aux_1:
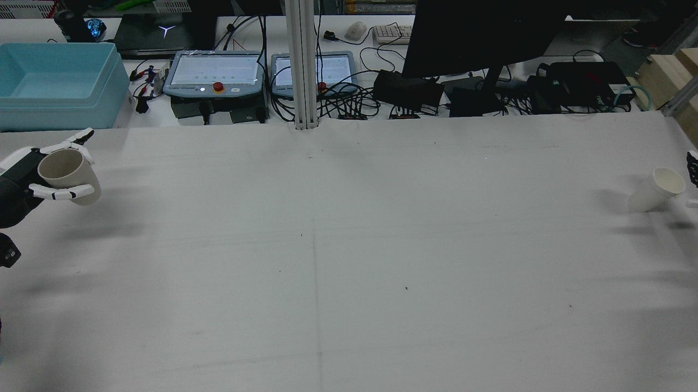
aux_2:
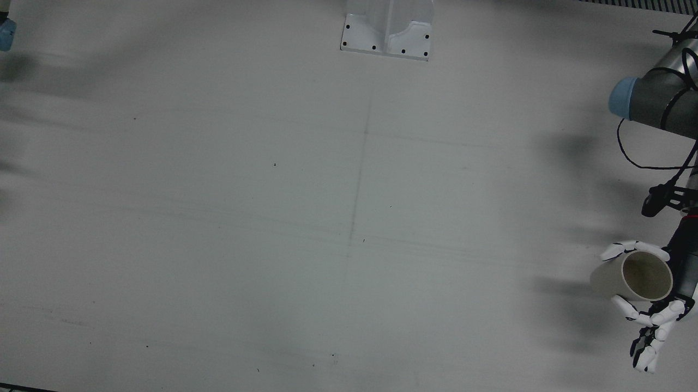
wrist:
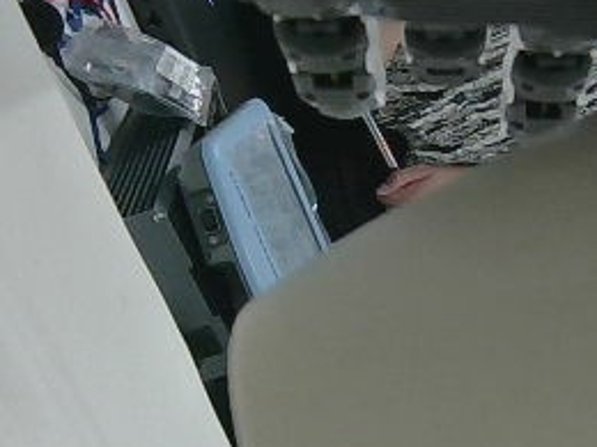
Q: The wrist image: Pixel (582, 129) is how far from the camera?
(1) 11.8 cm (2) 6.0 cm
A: (1) 11.8 cm
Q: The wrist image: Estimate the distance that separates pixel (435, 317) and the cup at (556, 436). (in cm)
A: 1.9 cm
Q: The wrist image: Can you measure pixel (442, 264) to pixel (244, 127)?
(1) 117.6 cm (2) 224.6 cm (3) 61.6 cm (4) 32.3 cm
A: (3) 61.6 cm
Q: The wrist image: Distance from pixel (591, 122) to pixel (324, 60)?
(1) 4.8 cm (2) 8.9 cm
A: (1) 4.8 cm
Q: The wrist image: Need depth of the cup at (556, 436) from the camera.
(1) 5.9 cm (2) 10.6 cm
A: (2) 10.6 cm
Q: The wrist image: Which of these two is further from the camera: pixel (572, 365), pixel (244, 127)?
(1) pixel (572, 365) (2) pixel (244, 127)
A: (2) pixel (244, 127)
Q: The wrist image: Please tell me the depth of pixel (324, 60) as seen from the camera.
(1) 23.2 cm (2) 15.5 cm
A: (2) 15.5 cm
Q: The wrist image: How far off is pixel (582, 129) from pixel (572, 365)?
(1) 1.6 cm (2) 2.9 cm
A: (2) 2.9 cm
